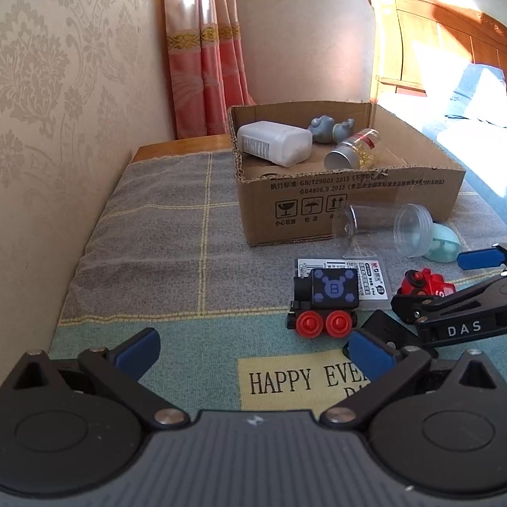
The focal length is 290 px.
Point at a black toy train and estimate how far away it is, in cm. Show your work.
Pixel: (324, 302)
Edges: (290, 303), (358, 303)
Apparent size = 358 − 290 = 68 px
Physical size ≈ 5.0 cm
Distance from the camera = focal length × physical size ÷ apparent size = 290 × 5.0 ÷ 68 = 21.3 cm
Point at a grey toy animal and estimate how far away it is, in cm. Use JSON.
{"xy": [326, 131], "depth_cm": 39.1}
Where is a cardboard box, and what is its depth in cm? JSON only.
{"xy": [293, 203], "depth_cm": 25.2}
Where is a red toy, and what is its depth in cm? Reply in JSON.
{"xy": [424, 282], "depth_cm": 21.4}
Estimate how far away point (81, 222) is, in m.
0.300
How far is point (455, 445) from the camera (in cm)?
4.1
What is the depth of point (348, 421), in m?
0.058
